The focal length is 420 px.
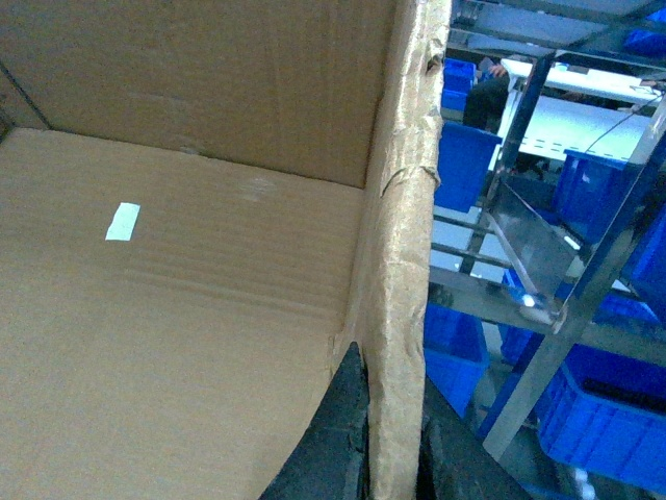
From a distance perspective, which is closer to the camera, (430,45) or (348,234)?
(430,45)

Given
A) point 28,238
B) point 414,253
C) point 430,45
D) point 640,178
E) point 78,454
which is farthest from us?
point 640,178

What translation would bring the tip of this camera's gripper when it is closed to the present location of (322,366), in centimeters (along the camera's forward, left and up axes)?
(15.6, 2.0, -4.4)

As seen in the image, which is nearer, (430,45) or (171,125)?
(430,45)

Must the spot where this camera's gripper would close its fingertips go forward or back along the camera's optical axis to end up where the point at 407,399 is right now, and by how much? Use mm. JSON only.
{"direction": "back", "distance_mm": 26}

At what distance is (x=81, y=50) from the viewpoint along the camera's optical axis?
0.825ft

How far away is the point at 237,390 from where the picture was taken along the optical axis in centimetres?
24.6

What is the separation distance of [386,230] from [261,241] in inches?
8.55

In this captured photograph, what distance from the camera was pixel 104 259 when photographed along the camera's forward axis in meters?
0.282

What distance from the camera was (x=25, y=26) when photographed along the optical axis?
0.803 ft

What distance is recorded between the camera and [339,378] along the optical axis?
0.265ft

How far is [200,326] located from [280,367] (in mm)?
57

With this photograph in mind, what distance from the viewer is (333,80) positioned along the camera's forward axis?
23.7 centimetres

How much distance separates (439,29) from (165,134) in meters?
0.255

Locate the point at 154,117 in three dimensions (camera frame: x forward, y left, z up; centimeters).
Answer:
(29.6, 13.2, 10.0)

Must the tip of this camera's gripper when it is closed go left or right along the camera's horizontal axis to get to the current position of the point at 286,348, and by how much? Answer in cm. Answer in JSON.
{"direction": "left", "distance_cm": 4.3}

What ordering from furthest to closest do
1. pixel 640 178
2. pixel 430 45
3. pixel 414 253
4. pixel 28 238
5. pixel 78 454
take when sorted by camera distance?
pixel 640 178 → pixel 28 238 → pixel 78 454 → pixel 430 45 → pixel 414 253

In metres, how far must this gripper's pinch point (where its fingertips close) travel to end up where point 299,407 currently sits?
0.160

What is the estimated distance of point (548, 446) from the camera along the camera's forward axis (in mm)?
802

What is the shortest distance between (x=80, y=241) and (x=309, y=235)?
0.521 ft

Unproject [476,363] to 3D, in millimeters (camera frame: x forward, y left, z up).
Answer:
(803, -261, -204)

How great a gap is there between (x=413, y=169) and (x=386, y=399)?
4.9 centimetres

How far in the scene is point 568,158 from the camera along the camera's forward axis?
105.2cm

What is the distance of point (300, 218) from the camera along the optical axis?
303 mm

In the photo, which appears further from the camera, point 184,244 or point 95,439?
point 184,244

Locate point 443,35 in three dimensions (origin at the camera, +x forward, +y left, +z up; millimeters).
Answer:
(111, -28, 59)
